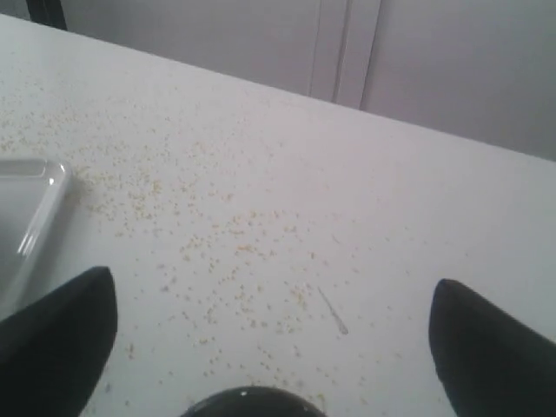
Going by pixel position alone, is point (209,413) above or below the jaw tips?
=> Below
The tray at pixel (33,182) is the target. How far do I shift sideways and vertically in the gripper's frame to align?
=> Left 0.201 m, then down 0.045 m
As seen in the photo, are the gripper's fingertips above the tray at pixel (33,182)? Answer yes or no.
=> No
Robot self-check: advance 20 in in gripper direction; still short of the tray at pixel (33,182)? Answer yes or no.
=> No
